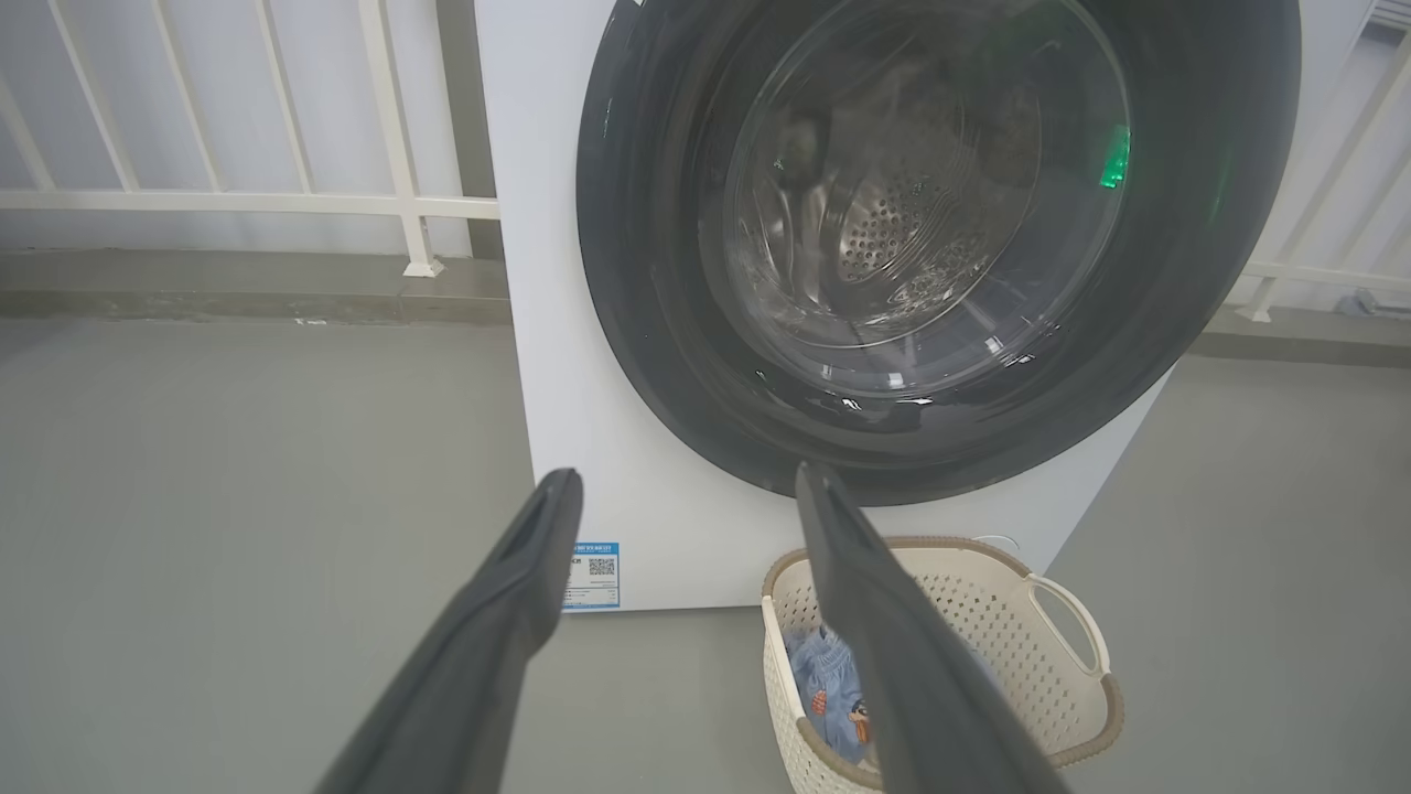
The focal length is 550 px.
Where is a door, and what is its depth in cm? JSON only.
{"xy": [652, 286], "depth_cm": 36.9}
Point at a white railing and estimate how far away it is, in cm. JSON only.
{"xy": [243, 201], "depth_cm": 102.8}
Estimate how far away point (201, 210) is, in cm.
108.8
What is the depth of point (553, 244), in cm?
36.8
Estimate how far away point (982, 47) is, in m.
0.343
